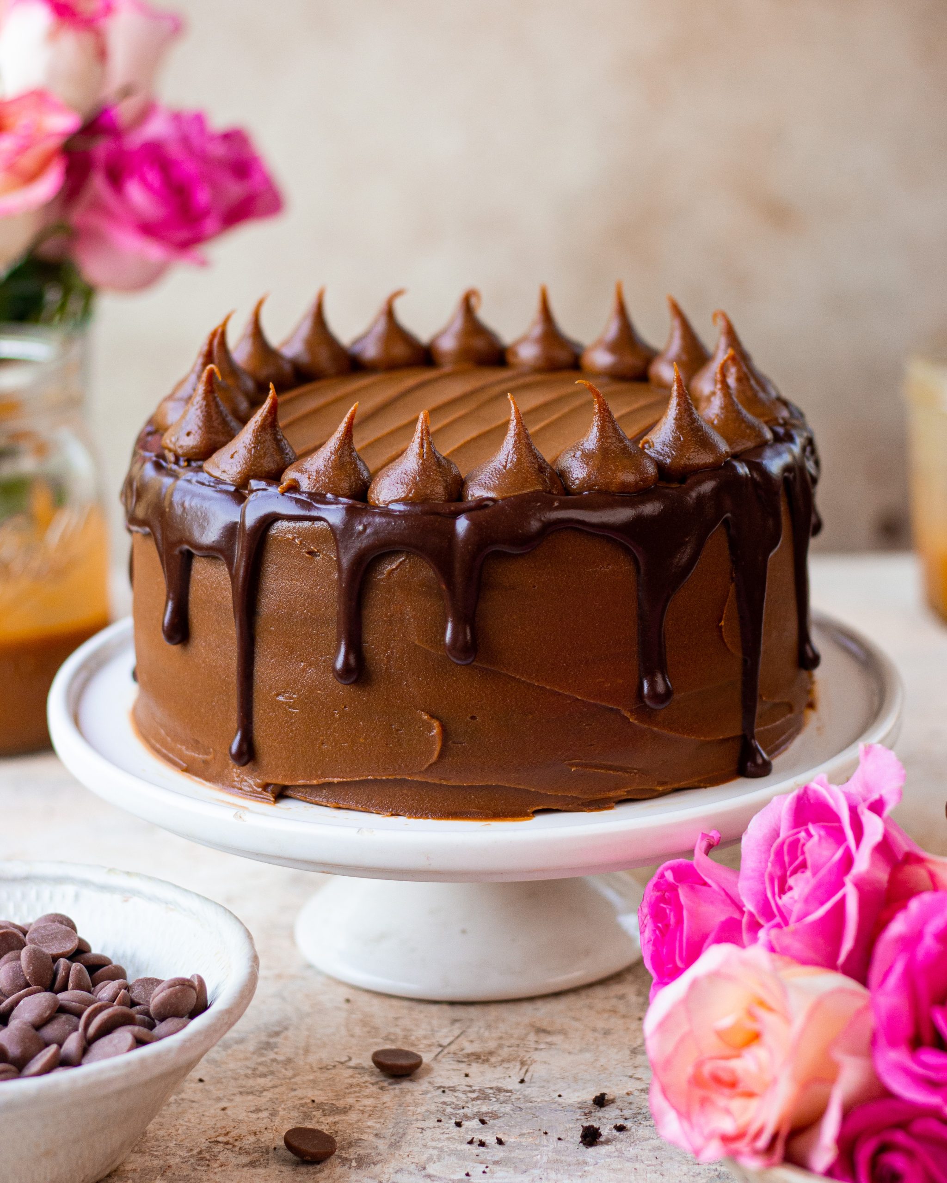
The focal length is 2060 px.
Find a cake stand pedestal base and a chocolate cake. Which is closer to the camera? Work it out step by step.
Cake stand pedestal base: pixel (471, 935), depth ≈ 66.6 cm
Chocolate cake: pixel (470, 565), depth ≈ 59.6 cm
Comparison: 59.6 < 66.6
Answer: chocolate cake
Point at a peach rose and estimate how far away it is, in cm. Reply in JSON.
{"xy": [758, 1057], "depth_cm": 49.5}
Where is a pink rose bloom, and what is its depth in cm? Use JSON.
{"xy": [825, 865], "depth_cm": 52.1}
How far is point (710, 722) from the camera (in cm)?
63.0
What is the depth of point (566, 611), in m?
0.605
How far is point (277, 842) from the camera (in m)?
0.598
